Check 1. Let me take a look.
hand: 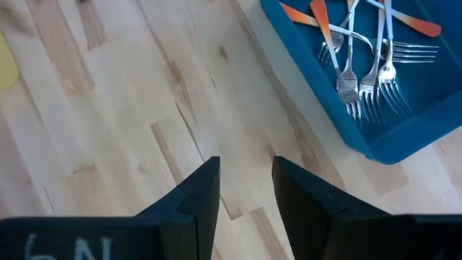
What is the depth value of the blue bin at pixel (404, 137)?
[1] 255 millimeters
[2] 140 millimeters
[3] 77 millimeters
1
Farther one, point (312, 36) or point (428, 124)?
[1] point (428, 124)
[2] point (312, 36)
2
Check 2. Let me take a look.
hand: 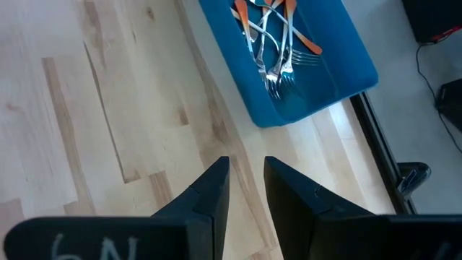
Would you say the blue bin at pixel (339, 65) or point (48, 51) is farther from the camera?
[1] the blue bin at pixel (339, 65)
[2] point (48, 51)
1
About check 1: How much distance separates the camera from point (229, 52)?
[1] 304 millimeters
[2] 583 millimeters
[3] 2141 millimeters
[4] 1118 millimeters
1
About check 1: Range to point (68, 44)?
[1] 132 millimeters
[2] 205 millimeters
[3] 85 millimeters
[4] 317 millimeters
4
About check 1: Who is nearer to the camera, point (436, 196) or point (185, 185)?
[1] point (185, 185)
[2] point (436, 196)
1
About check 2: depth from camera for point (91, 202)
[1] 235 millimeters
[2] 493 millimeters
1
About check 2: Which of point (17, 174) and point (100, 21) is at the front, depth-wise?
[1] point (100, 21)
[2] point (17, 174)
2
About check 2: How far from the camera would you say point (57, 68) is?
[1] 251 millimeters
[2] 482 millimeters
1
